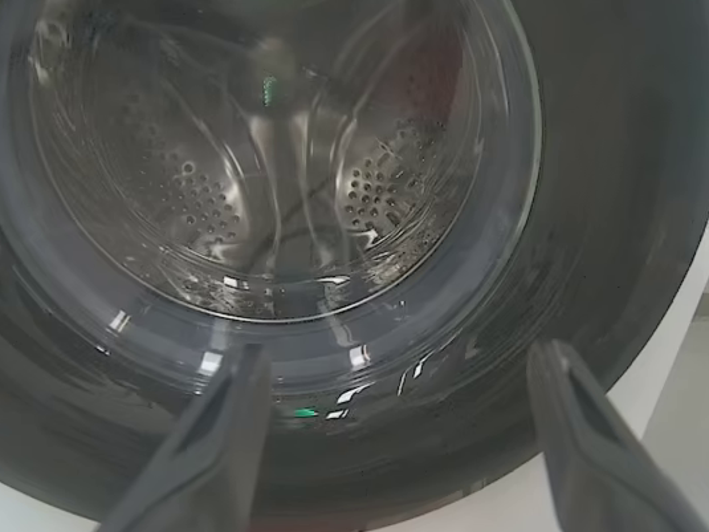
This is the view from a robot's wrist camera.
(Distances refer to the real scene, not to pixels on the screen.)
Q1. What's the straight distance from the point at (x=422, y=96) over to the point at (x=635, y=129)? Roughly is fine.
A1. 13 centimetres or so.

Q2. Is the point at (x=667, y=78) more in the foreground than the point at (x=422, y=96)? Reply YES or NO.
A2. YES

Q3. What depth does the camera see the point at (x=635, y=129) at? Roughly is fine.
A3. The point at (x=635, y=129) sits about 36 centimetres away.

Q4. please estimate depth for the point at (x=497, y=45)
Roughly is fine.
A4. Close to 37 centimetres.

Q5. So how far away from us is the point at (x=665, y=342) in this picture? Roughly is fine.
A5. Maybe 43 centimetres.

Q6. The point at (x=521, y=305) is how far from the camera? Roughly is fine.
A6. About 42 centimetres from the camera.

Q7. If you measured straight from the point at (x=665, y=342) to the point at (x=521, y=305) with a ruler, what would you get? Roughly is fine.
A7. My estimate is 11 centimetres.

